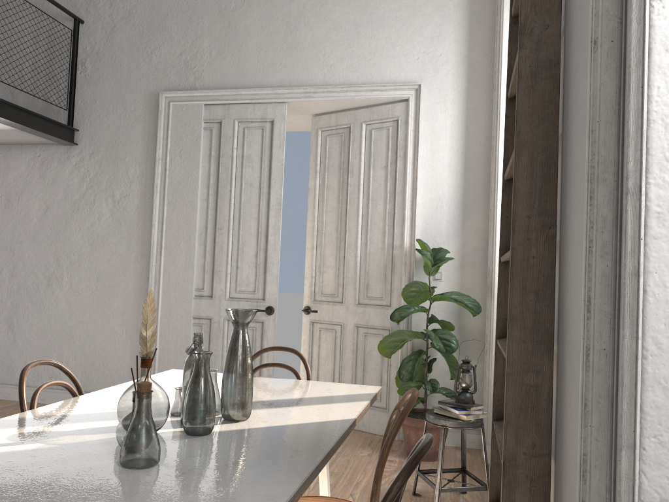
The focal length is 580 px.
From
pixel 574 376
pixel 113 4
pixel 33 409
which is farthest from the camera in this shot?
pixel 113 4

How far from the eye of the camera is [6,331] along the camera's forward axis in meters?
5.59

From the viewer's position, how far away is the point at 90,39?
5541 mm

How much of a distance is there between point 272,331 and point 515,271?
3.85 m

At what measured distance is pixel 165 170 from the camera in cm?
529

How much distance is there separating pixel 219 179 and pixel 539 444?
14.2 ft

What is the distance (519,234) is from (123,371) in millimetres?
4731

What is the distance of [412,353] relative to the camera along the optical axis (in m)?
4.28

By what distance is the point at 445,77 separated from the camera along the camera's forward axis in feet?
15.7

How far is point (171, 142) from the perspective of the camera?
530cm

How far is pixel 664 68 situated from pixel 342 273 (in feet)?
14.7

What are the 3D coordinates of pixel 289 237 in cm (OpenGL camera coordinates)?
(-369, 150, -4714)

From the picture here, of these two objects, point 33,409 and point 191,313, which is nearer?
point 33,409

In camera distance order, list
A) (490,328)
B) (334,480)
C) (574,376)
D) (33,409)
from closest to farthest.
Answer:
(574,376) → (33,409) → (334,480) → (490,328)

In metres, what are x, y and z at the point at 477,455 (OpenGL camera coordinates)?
(1.08, -1.51, -4.37)

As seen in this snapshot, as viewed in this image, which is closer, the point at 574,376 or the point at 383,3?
the point at 574,376

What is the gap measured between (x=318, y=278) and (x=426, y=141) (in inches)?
61.5

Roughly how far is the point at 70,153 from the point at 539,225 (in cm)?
523

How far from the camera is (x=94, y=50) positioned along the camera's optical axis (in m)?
5.53

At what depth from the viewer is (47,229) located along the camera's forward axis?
18.2ft

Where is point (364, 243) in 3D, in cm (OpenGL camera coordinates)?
(26, 11, -505)

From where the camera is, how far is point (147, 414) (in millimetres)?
1505

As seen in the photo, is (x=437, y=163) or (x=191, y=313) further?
(x=191, y=313)
